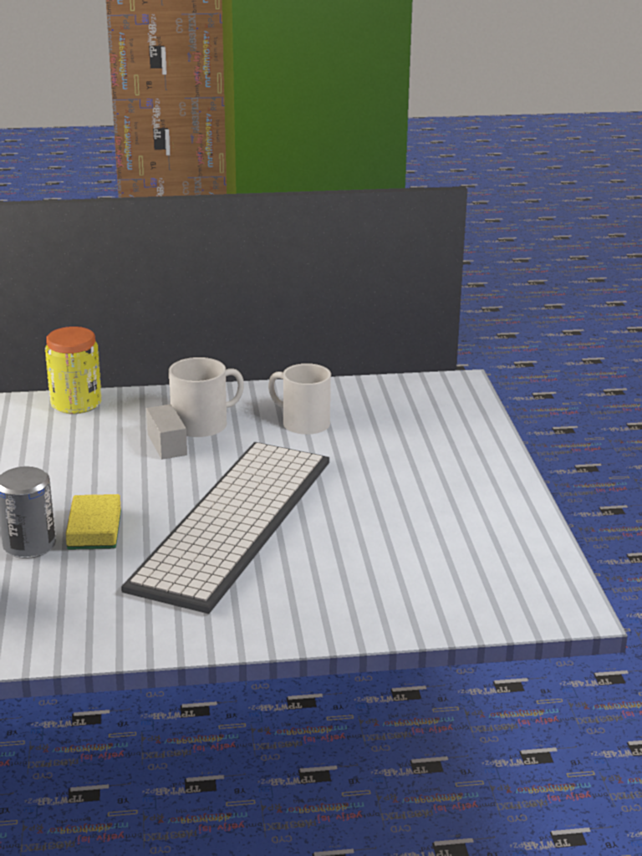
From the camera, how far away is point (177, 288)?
8.426ft

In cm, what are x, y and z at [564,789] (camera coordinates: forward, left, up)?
(252.4, -45.0, -66.7)

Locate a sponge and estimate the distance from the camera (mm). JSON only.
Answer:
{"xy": [94, 522], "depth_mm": 1934}

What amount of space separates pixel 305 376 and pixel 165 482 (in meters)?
0.322

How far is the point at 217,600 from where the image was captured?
1806 millimetres

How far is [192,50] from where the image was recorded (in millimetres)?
4072

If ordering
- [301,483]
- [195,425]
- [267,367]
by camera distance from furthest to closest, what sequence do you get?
[267,367]
[195,425]
[301,483]

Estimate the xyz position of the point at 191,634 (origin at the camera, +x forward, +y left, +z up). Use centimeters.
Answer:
(175.2, 16.5, -26.4)

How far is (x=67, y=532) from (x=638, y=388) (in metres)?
2.467

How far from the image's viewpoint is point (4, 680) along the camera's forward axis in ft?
5.471

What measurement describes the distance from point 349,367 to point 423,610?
3.161 ft

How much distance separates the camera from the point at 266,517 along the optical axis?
197.2 cm

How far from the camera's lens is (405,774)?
2556 mm

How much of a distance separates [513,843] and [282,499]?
835mm

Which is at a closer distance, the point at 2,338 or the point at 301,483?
the point at 301,483

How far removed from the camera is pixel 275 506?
6.551 ft

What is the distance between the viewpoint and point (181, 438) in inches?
84.52

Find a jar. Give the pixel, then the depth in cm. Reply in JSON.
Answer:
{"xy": [73, 370], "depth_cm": 224.2}

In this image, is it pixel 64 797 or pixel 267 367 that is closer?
pixel 64 797
